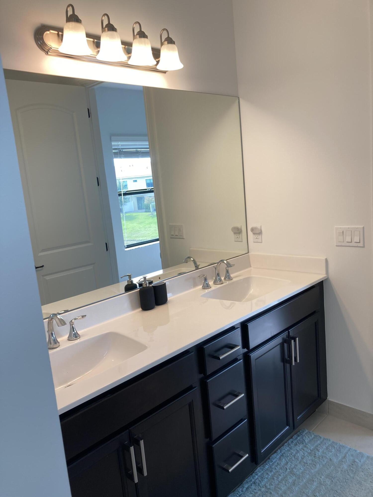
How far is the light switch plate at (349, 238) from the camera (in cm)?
224.9
